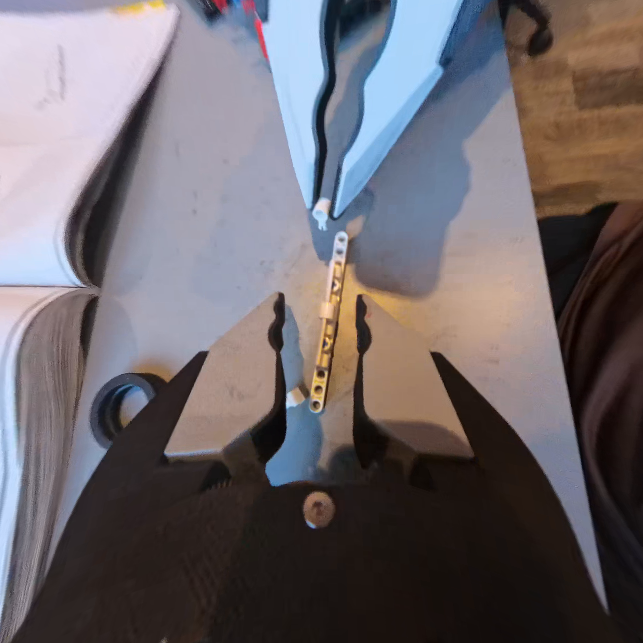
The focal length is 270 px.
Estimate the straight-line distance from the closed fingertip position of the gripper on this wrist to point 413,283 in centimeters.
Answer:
5.4

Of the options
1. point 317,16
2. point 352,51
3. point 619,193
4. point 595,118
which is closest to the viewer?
point 317,16

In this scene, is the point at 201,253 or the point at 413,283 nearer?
the point at 413,283

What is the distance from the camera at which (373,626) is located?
38 mm

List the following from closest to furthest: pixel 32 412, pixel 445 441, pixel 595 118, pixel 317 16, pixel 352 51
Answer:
pixel 445 441 < pixel 317 16 < pixel 32 412 < pixel 352 51 < pixel 595 118

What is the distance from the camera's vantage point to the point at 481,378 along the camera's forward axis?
0.141 meters

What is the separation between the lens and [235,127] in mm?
197

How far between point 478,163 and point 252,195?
14.5 centimetres

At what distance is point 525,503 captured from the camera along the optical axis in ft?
0.178

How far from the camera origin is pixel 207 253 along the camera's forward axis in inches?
7.04

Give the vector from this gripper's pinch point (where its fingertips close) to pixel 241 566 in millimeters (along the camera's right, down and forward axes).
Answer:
(-12, 54, -109)

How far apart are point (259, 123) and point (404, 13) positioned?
0.139 m

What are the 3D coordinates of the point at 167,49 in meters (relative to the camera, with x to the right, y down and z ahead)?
(-0.127, -0.225, 0.223)

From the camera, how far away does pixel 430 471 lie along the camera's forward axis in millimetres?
60

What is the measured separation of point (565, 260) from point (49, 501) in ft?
1.346

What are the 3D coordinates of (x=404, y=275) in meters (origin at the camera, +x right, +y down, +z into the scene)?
(0.048, -0.027, 0.158)

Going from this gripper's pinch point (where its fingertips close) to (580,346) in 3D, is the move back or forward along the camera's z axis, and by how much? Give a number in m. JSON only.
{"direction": "forward", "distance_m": 0.046}

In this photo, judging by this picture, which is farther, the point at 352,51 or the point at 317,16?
the point at 352,51

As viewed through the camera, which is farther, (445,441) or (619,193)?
(619,193)

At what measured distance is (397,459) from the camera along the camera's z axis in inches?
2.58

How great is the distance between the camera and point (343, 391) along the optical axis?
0.150 meters

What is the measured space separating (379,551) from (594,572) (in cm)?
15.2

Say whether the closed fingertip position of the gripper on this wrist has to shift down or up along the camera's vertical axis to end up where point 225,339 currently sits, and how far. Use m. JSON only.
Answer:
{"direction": "down", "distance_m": 0.022}

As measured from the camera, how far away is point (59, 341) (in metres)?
0.159

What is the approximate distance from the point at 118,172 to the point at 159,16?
15.0 cm

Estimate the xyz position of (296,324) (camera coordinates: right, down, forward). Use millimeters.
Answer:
(-15, 2, 161)

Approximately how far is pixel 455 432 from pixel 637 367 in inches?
7.26
